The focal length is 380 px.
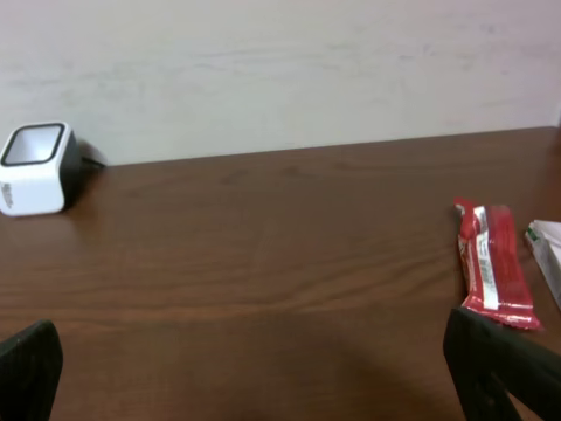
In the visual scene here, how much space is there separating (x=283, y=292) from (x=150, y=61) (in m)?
0.383

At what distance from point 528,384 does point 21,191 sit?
20.39 inches

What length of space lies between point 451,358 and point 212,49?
0.525 metres

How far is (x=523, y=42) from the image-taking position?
1.989 ft

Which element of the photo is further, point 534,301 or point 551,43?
point 551,43

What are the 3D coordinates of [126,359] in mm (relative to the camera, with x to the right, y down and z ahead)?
(-118, 115, 281)

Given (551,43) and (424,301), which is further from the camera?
(551,43)

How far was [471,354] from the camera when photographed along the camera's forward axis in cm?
8.7

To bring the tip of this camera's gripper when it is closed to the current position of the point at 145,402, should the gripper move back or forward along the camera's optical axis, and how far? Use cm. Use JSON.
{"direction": "forward", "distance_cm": 15.8}

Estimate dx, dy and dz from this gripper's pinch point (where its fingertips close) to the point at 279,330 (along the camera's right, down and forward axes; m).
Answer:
(0.008, 0.063, 0.214)

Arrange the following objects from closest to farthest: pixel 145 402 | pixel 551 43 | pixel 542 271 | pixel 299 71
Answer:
1. pixel 145 402
2. pixel 542 271
3. pixel 299 71
4. pixel 551 43

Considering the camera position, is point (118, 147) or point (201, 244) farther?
point (118, 147)

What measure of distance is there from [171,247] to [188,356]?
14.4 centimetres

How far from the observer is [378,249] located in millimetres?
397

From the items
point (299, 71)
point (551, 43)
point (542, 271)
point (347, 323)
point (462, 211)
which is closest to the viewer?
point (347, 323)

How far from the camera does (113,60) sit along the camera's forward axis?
1.671 feet

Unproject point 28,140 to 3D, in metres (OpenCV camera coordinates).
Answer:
(-0.333, -0.092, 0.468)

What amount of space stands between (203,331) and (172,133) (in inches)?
14.32

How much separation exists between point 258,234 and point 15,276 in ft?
0.836

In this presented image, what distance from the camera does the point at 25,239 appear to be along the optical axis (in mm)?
413

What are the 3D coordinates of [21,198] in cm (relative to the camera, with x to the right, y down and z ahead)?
(-32.3, -1.5, 44.1)

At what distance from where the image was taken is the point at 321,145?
0.631 meters

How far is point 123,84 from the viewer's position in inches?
20.80

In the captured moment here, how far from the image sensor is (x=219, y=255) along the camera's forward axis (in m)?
0.389

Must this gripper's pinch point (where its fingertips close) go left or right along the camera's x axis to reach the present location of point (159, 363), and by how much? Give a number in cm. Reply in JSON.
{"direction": "left", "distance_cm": 8.3}

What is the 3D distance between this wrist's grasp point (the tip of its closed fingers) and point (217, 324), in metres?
0.230

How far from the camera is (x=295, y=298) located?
33.8 centimetres
